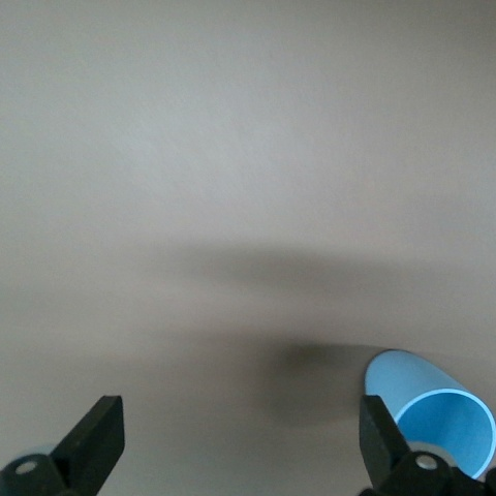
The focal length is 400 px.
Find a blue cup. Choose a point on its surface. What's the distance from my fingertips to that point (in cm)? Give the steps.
Where the fingertips would meet: at (242, 403), depth ≈ 16.4 cm
Blue cup: at (467, 431), depth ≈ 29.1 cm
Ahead = object depth - fingertip depth = 29.1 - 16.4 = 12.7 cm
Right of the fingertips ≈ 15.7 cm
Down from the fingertips ≈ 6.9 cm
Straight-line distance = √(ahead² + right² + down²) = √(12.7² + 15.7² + 6.9²) = 21.3 cm
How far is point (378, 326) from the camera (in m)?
0.369
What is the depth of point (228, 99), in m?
0.336
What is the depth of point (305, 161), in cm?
34.5
